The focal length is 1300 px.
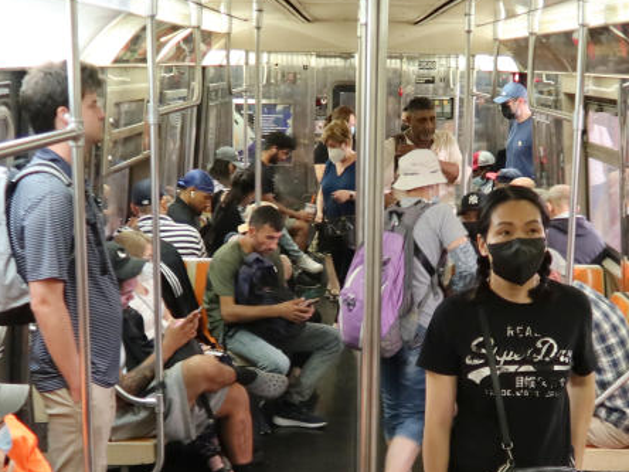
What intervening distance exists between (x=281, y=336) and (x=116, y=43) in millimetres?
2447

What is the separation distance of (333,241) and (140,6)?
4.02 metres

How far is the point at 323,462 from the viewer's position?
7275 mm

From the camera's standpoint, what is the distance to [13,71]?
6311mm

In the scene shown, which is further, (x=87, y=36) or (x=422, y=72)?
(x=422, y=72)

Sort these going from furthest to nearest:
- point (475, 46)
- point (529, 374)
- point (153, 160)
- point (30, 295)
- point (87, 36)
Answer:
point (475, 46) > point (87, 36) > point (153, 160) > point (30, 295) > point (529, 374)

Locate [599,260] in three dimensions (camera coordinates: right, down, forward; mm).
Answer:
(1866, 158, 8447)

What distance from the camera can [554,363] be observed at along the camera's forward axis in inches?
138

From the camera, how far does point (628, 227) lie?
7868 millimetres

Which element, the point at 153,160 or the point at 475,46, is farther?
the point at 475,46

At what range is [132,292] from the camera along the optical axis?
6.74 metres

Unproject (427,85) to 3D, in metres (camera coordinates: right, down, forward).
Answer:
(1.62, -2.12, 18.80)

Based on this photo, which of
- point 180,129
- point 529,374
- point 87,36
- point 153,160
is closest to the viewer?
point 529,374

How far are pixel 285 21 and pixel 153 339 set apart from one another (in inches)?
338

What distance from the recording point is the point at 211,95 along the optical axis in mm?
14735

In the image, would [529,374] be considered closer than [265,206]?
Yes

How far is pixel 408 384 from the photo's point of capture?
18.3ft

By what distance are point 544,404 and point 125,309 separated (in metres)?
3.36

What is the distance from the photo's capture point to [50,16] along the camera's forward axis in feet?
21.9

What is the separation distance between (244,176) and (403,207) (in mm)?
4244

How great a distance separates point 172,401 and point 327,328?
1798mm

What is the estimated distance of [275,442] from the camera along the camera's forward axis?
7701 mm

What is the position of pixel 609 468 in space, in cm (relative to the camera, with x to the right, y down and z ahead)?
(137, 107, 590)
